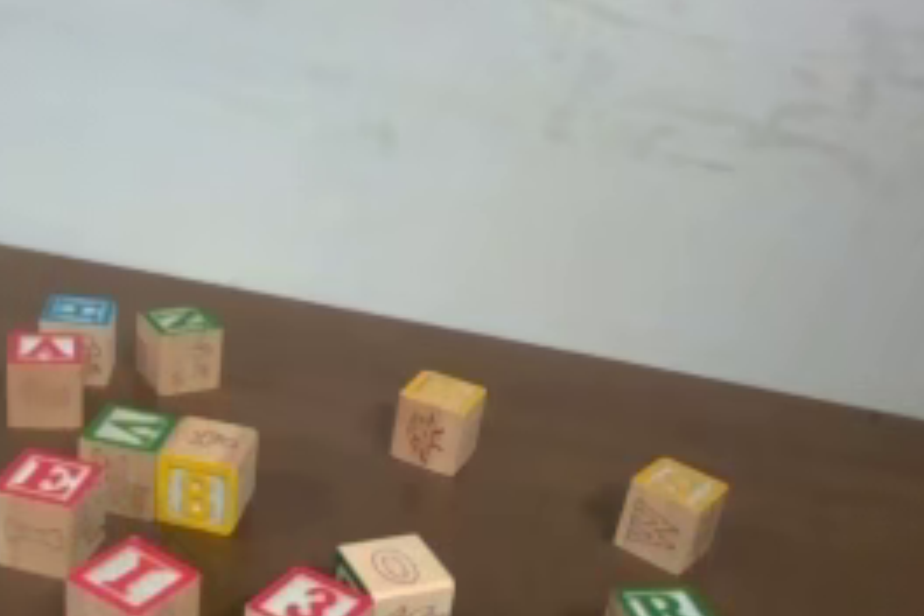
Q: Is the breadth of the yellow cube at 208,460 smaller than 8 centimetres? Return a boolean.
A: True
